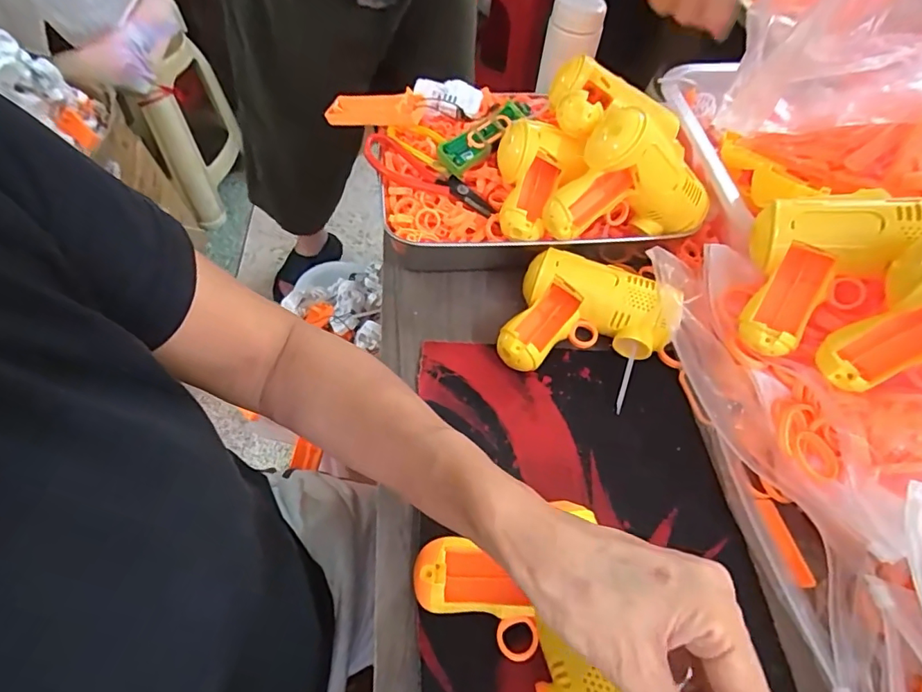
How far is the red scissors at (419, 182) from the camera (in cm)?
49.9
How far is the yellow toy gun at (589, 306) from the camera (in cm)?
43.6
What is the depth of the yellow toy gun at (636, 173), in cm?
44.9
